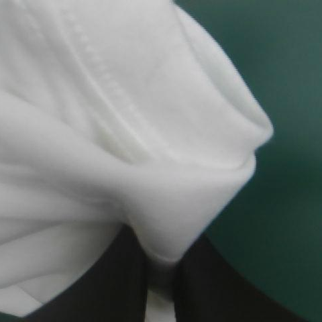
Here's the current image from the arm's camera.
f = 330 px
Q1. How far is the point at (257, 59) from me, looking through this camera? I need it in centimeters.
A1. The point at (257, 59) sits about 10.7 cm away.

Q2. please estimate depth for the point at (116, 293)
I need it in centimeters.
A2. Around 7.0 cm.

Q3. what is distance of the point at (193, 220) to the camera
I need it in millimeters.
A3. Somewhere near 91 mm.

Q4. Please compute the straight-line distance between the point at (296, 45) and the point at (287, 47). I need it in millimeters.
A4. 3 mm or so.

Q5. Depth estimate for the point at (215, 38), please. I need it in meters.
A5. 0.108 m, roughly.

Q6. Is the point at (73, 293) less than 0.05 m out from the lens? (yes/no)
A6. no

